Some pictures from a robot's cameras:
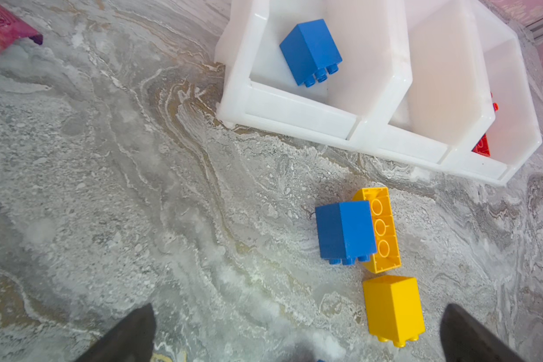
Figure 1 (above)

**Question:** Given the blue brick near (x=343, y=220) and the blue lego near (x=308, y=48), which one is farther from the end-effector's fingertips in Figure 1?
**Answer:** The blue lego.

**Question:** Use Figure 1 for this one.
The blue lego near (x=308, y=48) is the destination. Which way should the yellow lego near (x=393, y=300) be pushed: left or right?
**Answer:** Left.

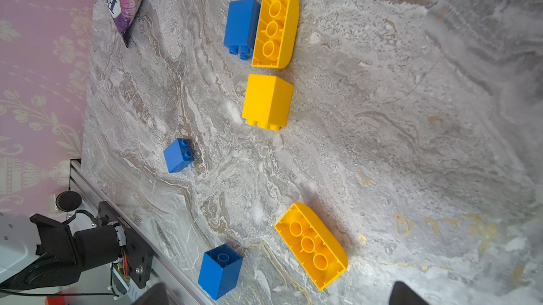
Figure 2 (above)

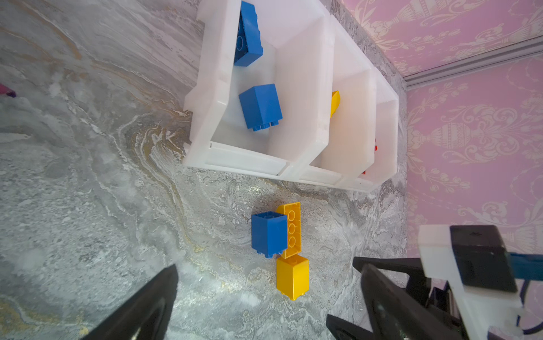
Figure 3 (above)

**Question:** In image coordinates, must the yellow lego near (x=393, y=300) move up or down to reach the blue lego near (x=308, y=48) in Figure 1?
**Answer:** Up.

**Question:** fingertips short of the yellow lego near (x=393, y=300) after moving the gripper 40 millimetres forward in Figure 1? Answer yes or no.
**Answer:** Yes.

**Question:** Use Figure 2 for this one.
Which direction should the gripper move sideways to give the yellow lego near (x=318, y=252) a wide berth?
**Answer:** Left.

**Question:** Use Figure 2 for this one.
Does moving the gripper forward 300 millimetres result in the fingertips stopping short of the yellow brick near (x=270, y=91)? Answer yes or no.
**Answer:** No.

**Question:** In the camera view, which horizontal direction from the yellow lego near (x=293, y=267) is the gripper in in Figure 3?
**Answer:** Left.

